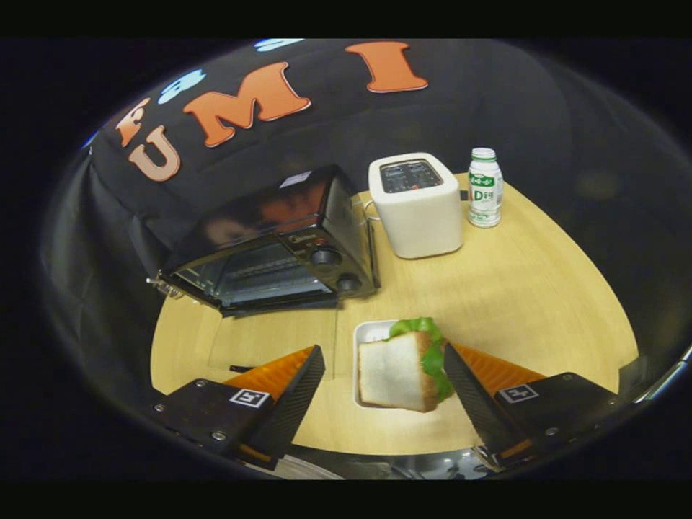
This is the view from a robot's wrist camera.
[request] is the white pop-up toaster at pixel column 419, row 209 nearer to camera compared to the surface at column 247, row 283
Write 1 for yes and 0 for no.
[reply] 1
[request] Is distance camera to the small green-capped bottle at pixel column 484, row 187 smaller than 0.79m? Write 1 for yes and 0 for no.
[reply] 1
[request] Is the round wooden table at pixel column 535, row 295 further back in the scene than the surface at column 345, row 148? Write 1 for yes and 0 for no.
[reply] 0
